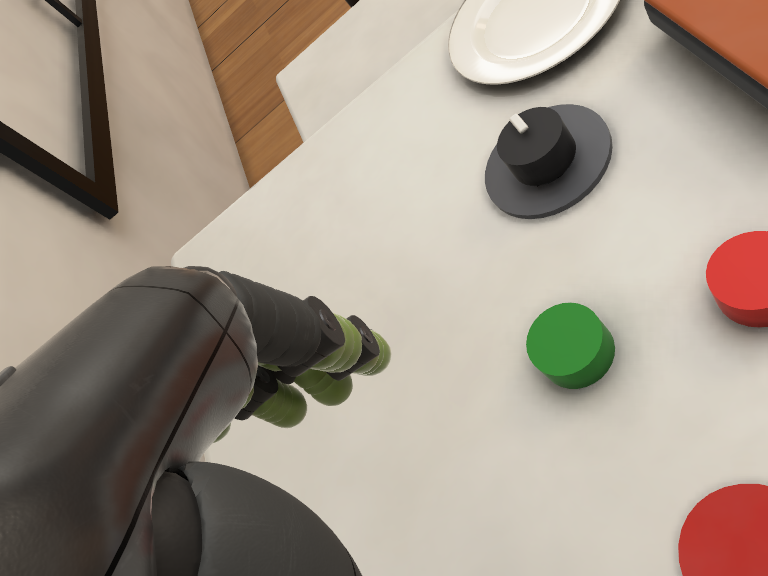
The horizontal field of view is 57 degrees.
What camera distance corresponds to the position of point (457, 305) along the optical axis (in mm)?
576

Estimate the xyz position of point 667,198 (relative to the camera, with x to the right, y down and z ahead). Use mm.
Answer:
(206, -65, 511)

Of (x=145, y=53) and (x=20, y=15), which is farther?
(x=145, y=53)

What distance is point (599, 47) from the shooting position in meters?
0.615

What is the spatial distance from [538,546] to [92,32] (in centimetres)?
180.2

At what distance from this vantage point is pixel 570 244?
541 millimetres

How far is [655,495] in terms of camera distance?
426 millimetres

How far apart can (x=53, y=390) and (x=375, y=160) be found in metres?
0.642

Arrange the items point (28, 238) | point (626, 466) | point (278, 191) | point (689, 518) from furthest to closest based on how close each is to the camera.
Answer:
1. point (28, 238)
2. point (278, 191)
3. point (626, 466)
4. point (689, 518)

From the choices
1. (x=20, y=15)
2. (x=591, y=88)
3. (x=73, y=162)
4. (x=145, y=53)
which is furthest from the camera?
(x=145, y=53)

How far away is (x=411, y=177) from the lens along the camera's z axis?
67.7 cm

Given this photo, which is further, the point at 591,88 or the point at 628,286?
the point at 591,88

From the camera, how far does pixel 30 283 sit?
3.505 ft

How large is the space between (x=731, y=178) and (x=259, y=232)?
476 mm

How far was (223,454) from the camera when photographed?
0.651 meters

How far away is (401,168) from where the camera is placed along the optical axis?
0.691m

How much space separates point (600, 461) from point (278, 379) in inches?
11.95

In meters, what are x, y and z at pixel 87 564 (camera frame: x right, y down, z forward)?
(-0.032, 0.030, 0.076)

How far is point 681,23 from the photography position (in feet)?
1.673

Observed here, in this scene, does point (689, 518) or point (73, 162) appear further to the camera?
point (73, 162)

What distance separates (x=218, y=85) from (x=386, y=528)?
2.421 metres

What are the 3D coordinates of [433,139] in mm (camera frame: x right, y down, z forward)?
(48, -144, 684)

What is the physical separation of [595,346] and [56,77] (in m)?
1.516
